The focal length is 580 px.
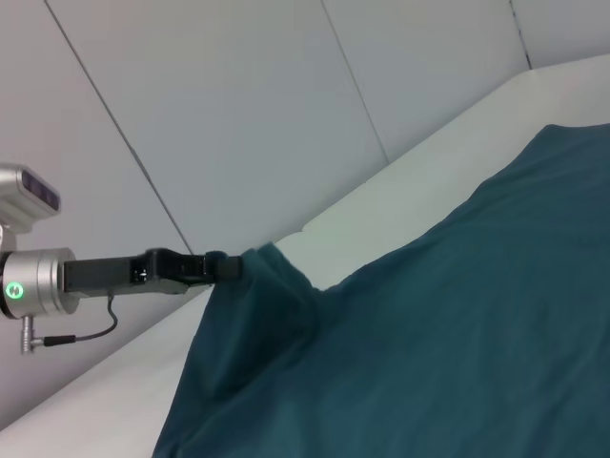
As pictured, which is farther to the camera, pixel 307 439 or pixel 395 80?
pixel 395 80

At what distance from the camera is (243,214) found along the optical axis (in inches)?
35.06

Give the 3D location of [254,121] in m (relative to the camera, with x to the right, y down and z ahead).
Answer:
(-0.085, -0.168, 0.884)

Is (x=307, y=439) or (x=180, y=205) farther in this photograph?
(x=180, y=205)

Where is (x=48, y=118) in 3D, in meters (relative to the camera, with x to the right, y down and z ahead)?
(-0.333, -0.143, 0.740)

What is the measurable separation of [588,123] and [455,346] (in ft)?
1.477

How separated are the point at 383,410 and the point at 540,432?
11.5 centimetres

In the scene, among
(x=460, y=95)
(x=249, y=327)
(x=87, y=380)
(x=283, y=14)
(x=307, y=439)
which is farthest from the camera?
(x=460, y=95)

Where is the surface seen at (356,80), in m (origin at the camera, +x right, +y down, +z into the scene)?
(0.078, -0.253, 0.969)

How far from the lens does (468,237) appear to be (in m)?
0.612

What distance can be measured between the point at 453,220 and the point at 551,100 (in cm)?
37.5

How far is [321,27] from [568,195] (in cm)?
49.8

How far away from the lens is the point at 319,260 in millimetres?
757

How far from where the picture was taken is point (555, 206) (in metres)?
0.588

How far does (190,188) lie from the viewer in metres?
0.843

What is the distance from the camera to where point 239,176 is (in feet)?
2.889

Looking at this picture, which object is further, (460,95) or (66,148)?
(460,95)

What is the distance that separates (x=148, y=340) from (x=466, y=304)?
459 mm

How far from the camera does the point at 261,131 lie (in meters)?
0.891

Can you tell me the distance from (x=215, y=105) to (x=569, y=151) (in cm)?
48.2

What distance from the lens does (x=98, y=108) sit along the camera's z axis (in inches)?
30.32

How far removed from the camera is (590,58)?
100.6cm

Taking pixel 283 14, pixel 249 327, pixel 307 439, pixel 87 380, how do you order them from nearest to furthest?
pixel 307 439 → pixel 249 327 → pixel 87 380 → pixel 283 14
